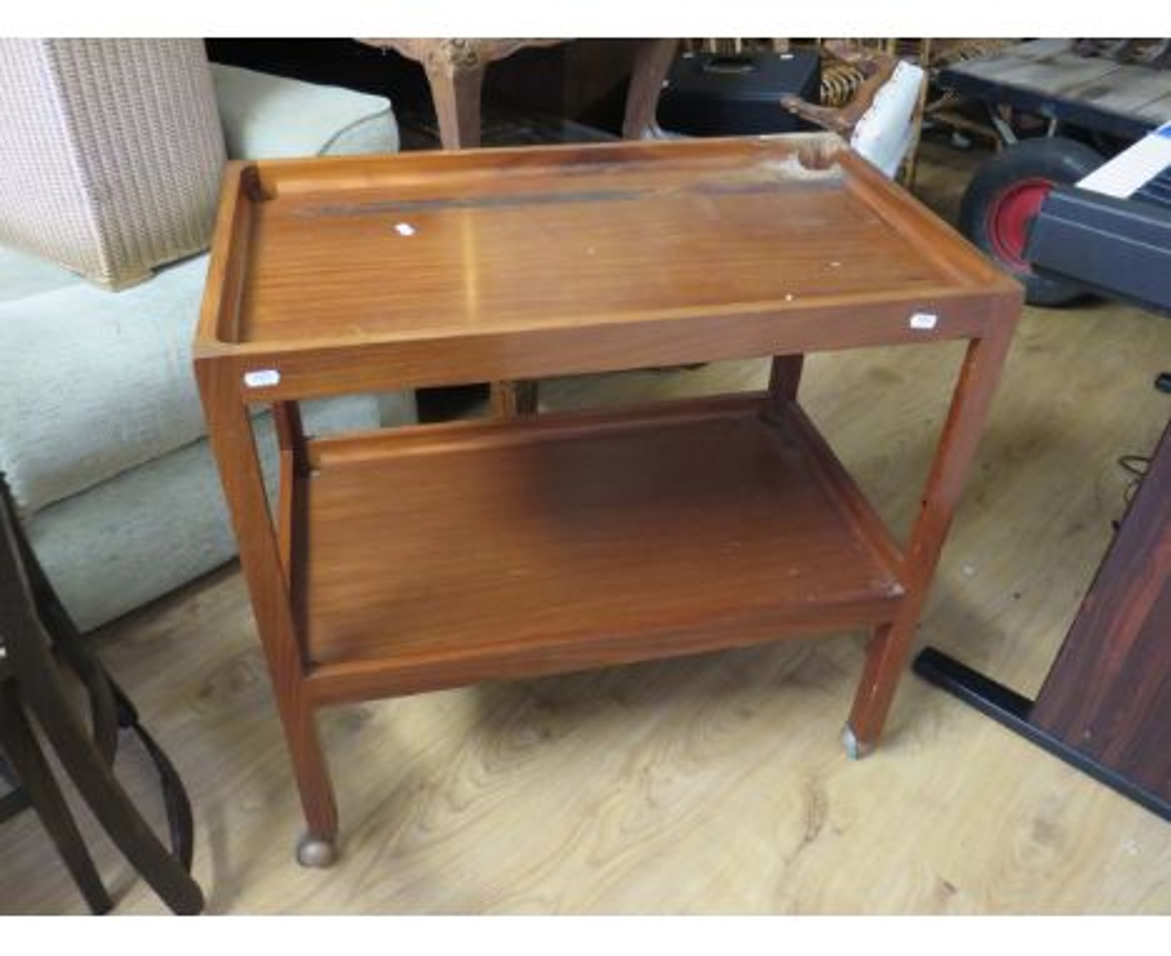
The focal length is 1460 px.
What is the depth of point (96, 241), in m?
1.635
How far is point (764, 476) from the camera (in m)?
1.681
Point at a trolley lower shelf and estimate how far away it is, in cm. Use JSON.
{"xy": [574, 546], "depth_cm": 156.3}
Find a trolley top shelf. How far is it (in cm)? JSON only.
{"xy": [579, 256], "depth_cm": 138.9}
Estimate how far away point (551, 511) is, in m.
1.614
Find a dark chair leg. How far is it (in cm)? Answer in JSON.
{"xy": [113, 802], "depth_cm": 136.7}
